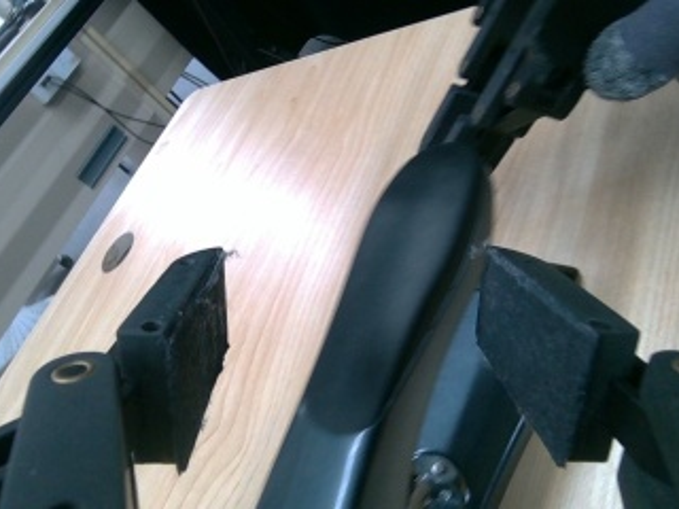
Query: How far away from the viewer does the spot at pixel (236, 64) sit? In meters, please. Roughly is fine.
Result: 1.38 m
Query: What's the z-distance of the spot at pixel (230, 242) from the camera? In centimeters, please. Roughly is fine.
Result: 37 cm
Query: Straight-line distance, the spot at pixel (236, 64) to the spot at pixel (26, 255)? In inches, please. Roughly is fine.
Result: 34 in
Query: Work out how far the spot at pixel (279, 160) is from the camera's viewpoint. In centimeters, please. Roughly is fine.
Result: 40 cm
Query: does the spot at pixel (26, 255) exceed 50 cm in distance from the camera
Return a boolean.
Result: True
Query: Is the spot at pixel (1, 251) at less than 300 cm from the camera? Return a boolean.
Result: True
